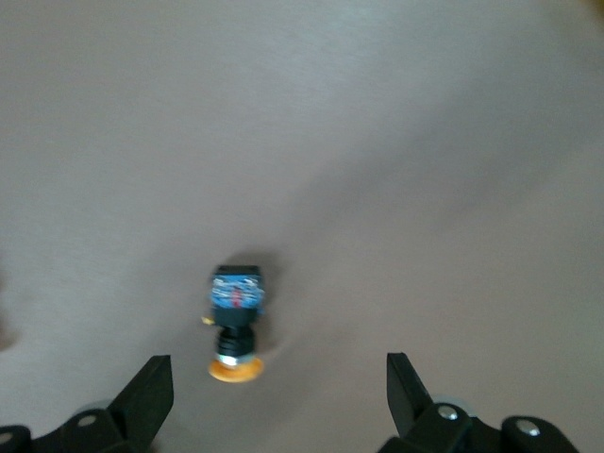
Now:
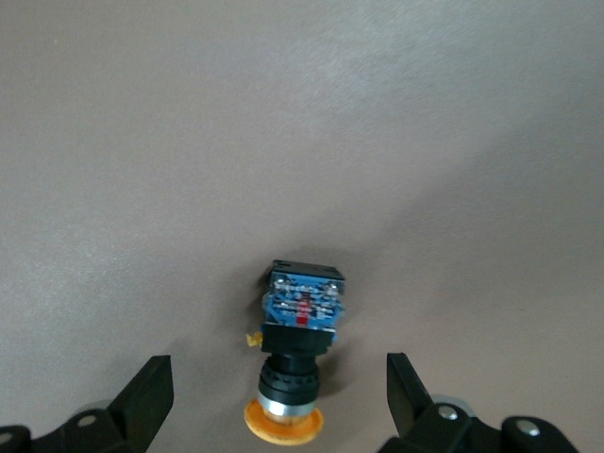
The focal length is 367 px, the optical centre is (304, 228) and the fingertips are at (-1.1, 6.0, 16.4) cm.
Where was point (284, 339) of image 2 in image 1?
[227, 316]
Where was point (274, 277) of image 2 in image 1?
[214, 279]
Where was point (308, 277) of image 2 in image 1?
[236, 276]
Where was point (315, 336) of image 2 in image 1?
[246, 312]
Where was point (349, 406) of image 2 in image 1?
[283, 355]
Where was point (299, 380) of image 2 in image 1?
[240, 341]
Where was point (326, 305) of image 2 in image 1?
[250, 292]
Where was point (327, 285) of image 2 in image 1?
[249, 279]
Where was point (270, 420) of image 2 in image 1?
[226, 369]
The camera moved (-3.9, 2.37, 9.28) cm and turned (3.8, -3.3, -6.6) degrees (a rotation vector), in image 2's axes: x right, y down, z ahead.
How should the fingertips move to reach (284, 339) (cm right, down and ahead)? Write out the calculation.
In image 1: (227, 316)
Lens distortion: small
Corrected for the turn = (227, 316) rotated by (-3.8, 3.3, 6.6) degrees = (237, 333)
Parallax in x = 237 - 284 = -47 px
Pixels from centre = 237 - 304 = -67 px
Depth = (focal length * move right - pixels from centre * move ahead) / parallax = (367 * (-3.9) - (-67) * 9.28) / (-47) = (-1431.3 - (-621.76)) / (-47) = -809.54 / (-47) = 17.2 cm
Right of the camera = (x - centre x) * depth / focal length = (284 - 304) * 17.2 / 367 = -0.9 cm
Down from the camera = (y - centre y) * depth / focal length = (339 - 228) * 17.2 / 367 = 5.2 cm
From the fingertips = (right, down, depth) - fingertips = (-0.9, 5.2, 17.2) - (-1.1, 6.0, 16.4) = (0.2, -0.8, 0.8) cm
Between the fingers? maybe
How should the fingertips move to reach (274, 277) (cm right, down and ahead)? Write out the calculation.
In image 1: (214, 279)
Lens distortion: small
Corrected for the turn = (214, 279) rotated by (-3.8, 3.3, 6.6) degrees = (229, 294)
Parallax in x = 229 - 274 = -45 px
Pixels from centre = 229 - 304 = -75 px
Depth = (focal length * move right - pixels from centre * move ahead) / parallax = (367 * (-3.9) - (-75) * 9.28) / (-45) = (-1431.3 - (-696)) / (-45) = -735.3 / (-45) = 16.3 cm
Right of the camera = (x - centre x) * depth / focal length = (274 - 304) * 16.3 / 367 = -1.3 cm
Down from the camera = (y - centre y) * depth / focal length = (277 - 228) * 16.3 / 367 = 2.2 cm
From the fingertips = (right, down, depth) - fingertips = (-1.3, 2.2, 16.3) - (-1.1, 6.0, 16.4) = (-0.2, -3.8, -0.1) cm
Between the fingers? no
